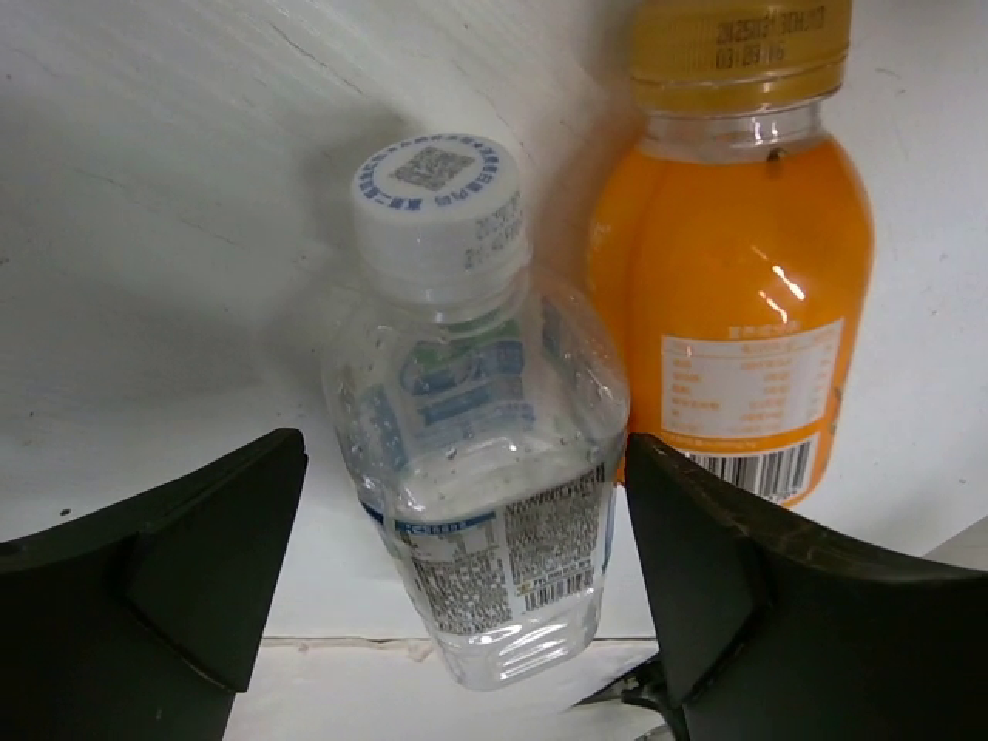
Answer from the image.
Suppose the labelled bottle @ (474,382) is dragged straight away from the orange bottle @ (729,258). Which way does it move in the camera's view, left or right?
left
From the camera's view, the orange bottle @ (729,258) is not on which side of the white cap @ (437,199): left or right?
left
